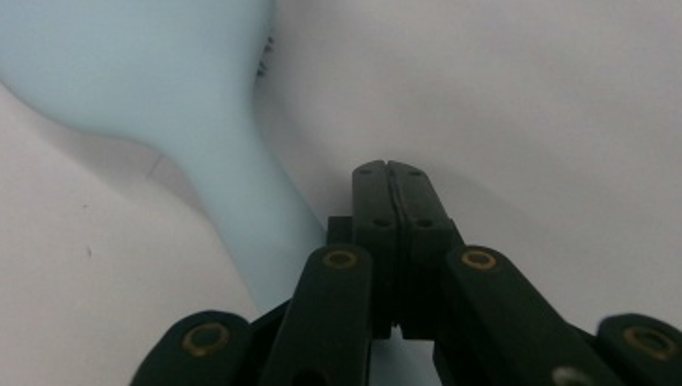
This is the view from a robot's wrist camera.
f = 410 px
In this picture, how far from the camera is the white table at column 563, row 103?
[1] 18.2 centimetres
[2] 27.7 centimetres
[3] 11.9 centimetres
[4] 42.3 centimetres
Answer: 3
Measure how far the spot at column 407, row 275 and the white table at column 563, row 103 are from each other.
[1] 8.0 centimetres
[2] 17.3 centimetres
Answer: 1
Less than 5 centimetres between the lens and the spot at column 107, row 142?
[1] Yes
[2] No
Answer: 2
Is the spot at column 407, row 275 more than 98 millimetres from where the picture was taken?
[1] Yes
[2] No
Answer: 2
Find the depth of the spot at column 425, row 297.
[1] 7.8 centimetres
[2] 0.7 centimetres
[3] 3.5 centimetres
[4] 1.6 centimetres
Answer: 1
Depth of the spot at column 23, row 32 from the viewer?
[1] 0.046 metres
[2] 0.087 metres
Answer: 2
